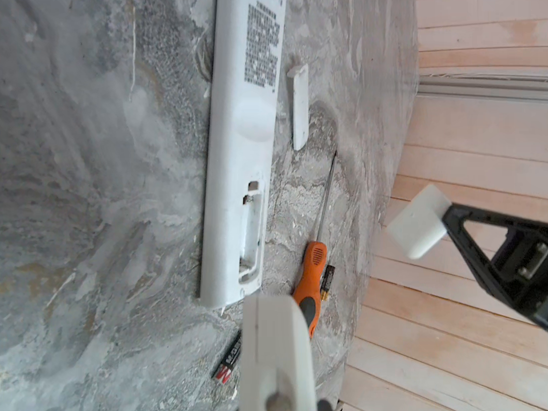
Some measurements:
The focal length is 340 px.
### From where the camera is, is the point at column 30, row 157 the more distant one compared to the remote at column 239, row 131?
No

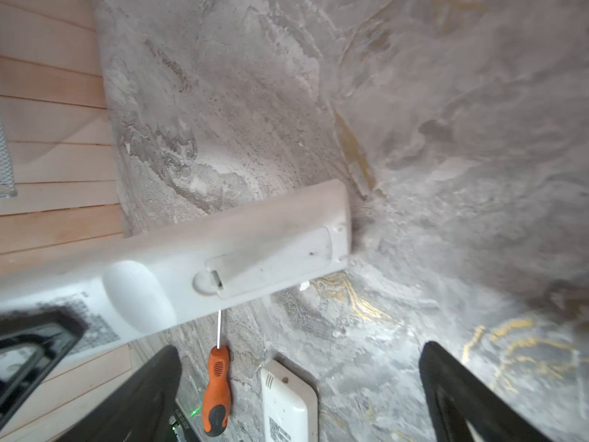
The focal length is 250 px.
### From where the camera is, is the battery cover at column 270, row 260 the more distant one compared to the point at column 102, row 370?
No

